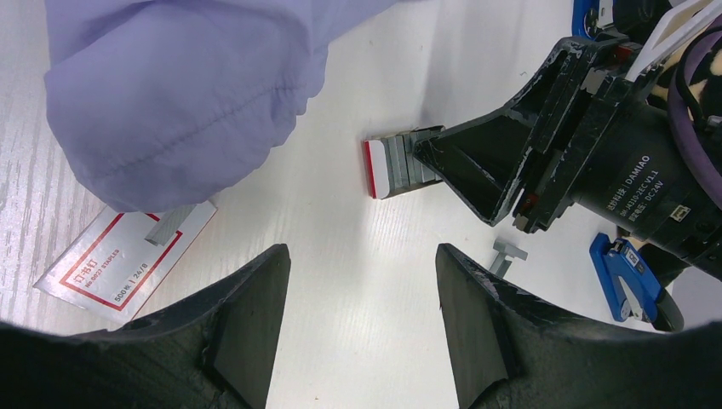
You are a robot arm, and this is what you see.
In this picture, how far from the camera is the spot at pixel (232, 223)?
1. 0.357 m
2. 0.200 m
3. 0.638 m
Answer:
2. 0.200 m
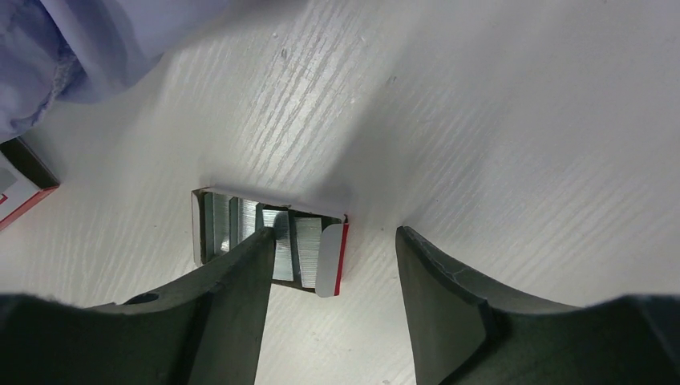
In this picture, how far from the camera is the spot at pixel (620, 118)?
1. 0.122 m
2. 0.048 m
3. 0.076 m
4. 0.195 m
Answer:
1. 0.122 m
